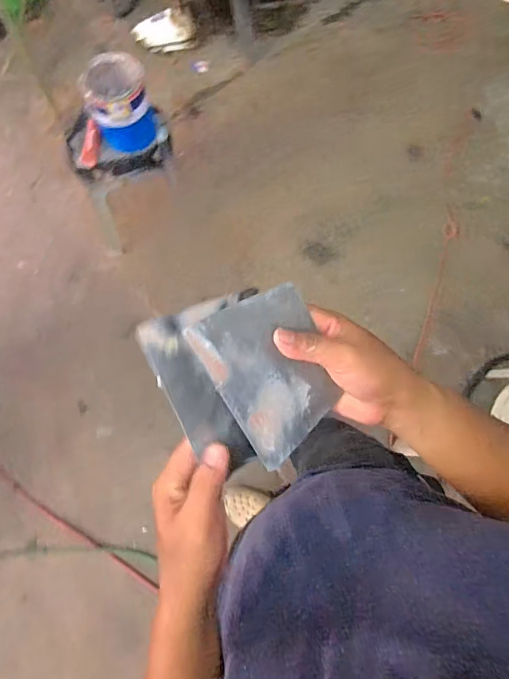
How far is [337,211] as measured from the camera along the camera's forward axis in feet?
6.21

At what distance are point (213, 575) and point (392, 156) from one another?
186.9cm

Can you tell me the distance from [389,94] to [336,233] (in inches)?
28.30

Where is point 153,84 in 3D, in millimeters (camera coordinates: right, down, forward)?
(-493, -1247, 2023)

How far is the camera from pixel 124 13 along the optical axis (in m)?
2.13

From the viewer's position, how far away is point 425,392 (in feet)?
1.20

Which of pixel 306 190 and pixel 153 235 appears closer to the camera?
pixel 153 235

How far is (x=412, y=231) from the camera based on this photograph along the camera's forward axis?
1.81m

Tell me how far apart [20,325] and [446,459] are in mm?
1600

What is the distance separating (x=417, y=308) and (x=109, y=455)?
133.9 centimetres

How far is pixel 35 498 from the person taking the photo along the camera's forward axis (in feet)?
4.88

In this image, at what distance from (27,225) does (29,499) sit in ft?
3.43

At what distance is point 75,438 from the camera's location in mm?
1542

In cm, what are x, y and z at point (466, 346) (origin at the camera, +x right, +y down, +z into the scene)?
(83.0, 2.6, 170.8)

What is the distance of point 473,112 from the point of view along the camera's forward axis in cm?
194.7

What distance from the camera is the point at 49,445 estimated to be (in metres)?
1.53

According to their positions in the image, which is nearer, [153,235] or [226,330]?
[226,330]

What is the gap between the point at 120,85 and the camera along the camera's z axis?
3.791 feet

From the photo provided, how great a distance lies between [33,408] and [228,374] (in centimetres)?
146.3

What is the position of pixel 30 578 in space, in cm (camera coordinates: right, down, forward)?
(-73.2, 77.8, 141.6)

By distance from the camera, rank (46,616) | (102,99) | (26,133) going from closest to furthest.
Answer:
(102,99)
(46,616)
(26,133)

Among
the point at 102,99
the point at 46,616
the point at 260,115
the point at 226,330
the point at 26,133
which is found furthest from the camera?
the point at 260,115
